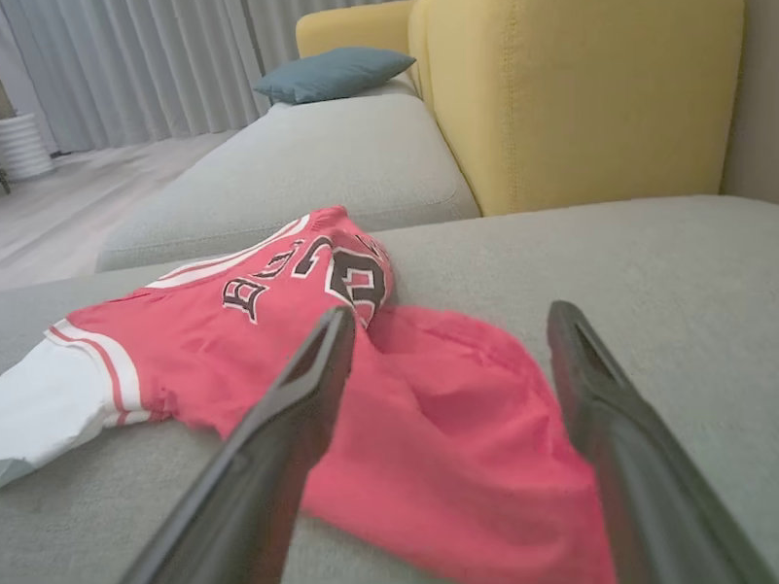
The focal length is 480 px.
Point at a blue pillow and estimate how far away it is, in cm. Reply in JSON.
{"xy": [330, 76], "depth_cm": 162.6}
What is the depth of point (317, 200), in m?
0.676
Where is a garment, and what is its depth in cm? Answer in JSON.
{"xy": [450, 477], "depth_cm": 17.9}
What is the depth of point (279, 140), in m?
1.015
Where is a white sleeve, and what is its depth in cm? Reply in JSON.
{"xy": [40, 411], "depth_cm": 26.5}
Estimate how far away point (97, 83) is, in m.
3.365
